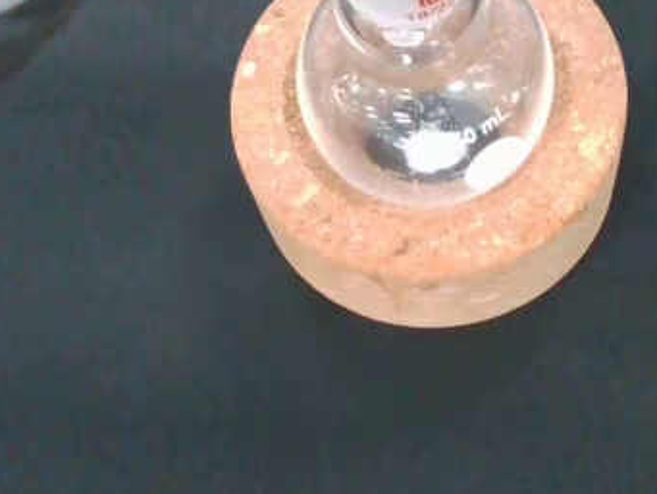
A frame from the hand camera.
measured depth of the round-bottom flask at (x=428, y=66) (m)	0.210
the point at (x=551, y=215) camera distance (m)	0.218
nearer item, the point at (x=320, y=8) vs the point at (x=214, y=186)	point at (x=320, y=8)
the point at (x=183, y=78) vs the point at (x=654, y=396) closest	point at (x=654, y=396)
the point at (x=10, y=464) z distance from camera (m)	0.243
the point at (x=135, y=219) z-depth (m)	0.262
